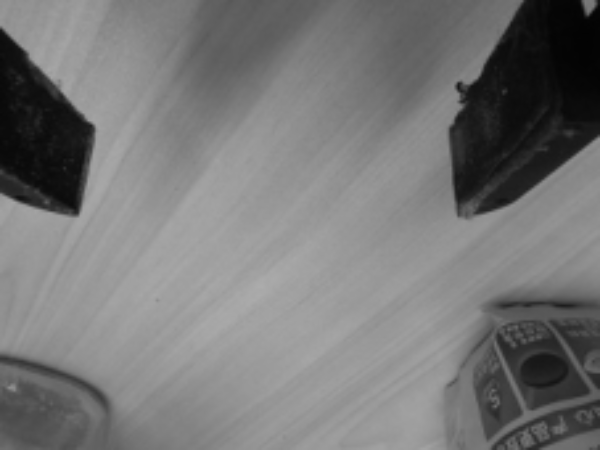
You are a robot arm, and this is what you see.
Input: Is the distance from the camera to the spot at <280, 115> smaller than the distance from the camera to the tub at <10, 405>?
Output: Yep
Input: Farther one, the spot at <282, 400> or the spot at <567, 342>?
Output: I think the spot at <282, 400>.
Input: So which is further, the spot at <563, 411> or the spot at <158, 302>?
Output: The spot at <158, 302> sits farther back.
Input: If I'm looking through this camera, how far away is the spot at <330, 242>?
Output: Approximately 14.2 centimeters.
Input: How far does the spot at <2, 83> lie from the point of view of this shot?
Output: 6.7 centimeters, roughly.
